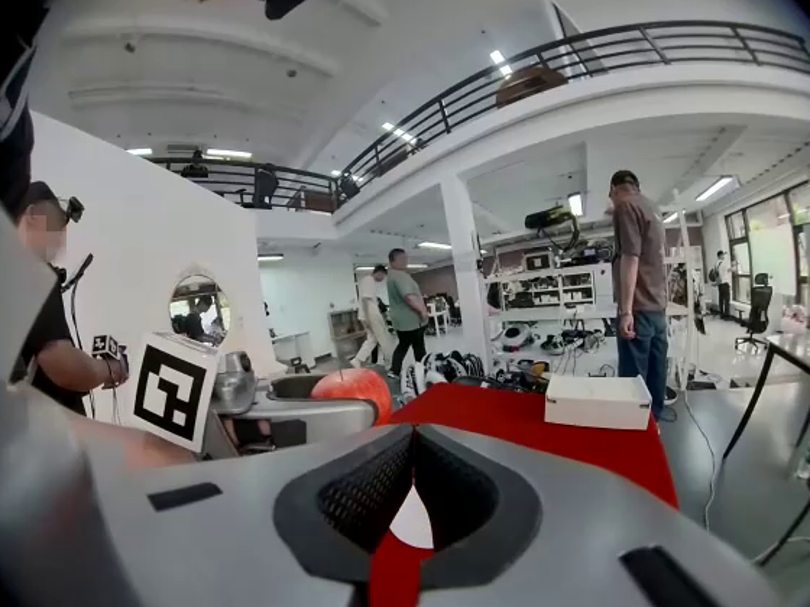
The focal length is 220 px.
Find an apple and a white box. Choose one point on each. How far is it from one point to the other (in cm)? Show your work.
Apple: pixel (353, 388), depth ≈ 18.8 cm
White box: pixel (596, 401), depth ≈ 39.5 cm
Difference in the image plane ≈ 46.6 cm
Depth difference = 39.5 - 18.8 = 20.7 cm
Distance = √(difference in the image plane² + depth difference²) = √(46.6² + 20.7²) = 51.0 cm
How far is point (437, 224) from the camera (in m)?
4.266
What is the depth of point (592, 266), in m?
1.553
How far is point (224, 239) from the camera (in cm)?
129.1
